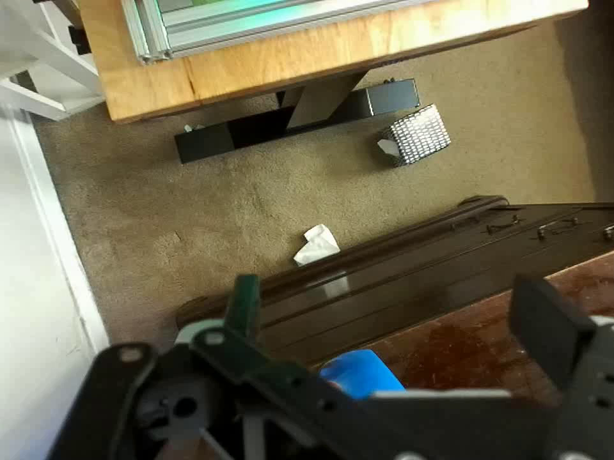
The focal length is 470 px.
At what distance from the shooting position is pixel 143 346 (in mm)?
110

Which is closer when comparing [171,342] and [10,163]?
[10,163]

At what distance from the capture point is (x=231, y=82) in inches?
23.14

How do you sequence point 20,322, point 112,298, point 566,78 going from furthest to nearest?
point 566,78, point 112,298, point 20,322

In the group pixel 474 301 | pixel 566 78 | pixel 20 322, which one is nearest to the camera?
pixel 474 301

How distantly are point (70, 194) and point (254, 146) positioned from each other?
0.493m

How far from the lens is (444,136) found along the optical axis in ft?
4.291

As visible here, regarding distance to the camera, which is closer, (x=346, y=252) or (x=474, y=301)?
(x=474, y=301)

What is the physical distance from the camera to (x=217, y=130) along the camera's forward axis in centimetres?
121.3

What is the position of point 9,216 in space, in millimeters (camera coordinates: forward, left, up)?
(974, 623, 29)

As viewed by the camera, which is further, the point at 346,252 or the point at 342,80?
the point at 346,252

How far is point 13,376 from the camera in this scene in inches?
32.05

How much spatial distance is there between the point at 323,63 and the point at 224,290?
2.642 feet

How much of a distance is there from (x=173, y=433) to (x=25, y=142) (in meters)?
1.246

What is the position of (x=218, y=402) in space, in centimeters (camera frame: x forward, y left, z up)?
(11.5, 2.2, -4.3)

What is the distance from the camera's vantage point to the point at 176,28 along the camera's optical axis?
20.88 inches

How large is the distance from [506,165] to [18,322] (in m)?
1.298

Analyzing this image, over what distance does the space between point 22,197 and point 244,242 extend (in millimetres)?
532

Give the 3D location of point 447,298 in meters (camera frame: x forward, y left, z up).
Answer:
(0.679, -0.202, -0.098)

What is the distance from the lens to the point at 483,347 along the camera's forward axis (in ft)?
2.033

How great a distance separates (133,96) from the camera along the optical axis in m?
0.581

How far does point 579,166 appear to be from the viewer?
143.3 cm

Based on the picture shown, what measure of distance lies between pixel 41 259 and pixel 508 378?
97.3 centimetres
